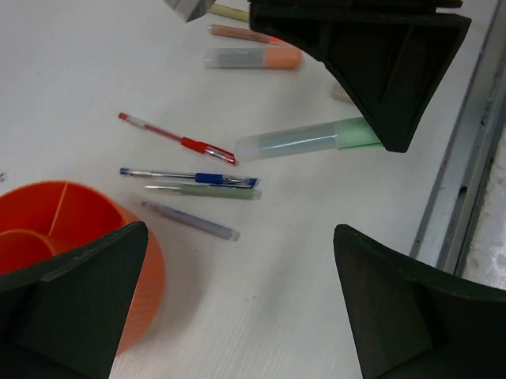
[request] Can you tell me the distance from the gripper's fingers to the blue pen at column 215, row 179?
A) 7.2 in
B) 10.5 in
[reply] A) 7.2 in
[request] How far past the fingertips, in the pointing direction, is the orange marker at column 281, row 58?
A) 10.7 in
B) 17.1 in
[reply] A) 10.7 in
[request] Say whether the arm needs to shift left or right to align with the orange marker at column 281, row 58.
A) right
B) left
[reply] A) right
